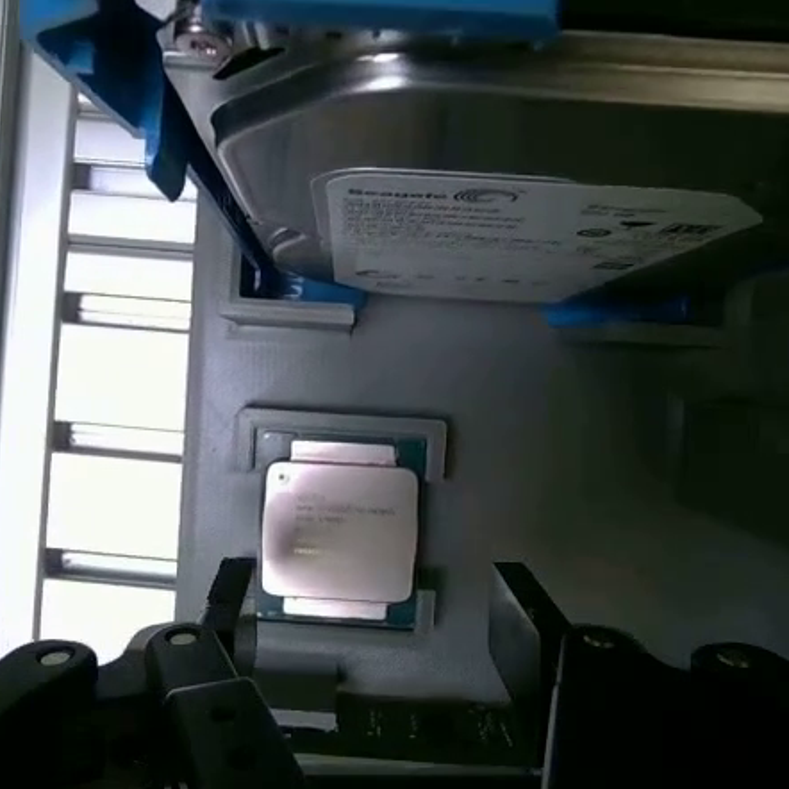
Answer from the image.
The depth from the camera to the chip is 19.1 cm.
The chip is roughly 4.3 cm across.
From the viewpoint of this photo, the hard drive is 10.3 cm away.
